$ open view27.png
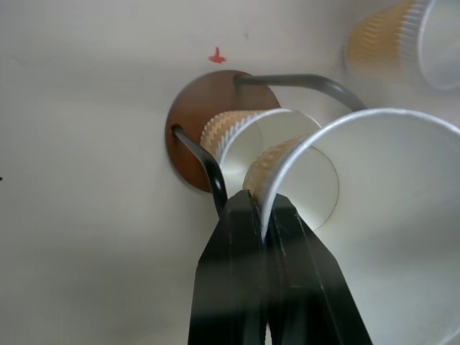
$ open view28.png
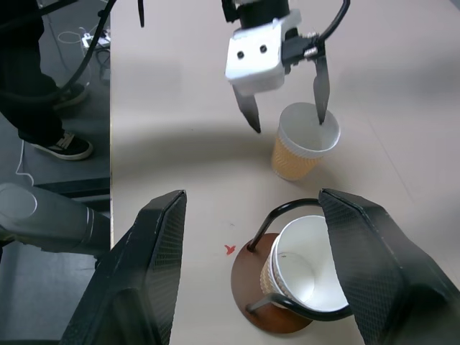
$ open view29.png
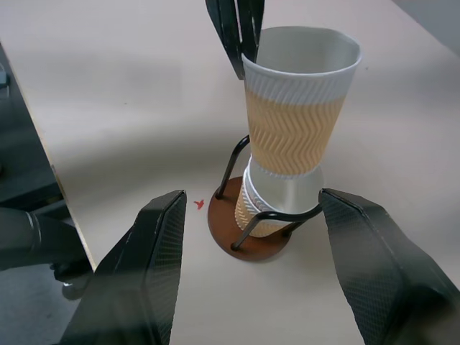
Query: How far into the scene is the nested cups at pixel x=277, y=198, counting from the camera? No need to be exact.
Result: About 9 inches from the camera.
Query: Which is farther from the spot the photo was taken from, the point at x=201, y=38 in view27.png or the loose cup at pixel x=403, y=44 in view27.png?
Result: That's the point at x=201, y=38 in view27.png.
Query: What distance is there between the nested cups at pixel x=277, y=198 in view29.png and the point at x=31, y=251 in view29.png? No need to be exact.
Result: Around 17 inches, point to point.
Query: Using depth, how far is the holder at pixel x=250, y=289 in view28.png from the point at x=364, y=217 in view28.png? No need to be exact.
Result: Roughly 10 inches.
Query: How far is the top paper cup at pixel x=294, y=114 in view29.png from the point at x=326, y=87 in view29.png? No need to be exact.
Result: roughly 1 inch
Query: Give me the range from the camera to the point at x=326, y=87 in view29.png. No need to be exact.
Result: I'd estimate 6 inches.
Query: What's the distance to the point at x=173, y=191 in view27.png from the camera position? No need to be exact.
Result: Its depth is about 10 inches.
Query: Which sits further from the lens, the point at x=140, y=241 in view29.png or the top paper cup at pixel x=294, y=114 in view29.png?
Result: The top paper cup at pixel x=294, y=114 in view29.png is more distant.
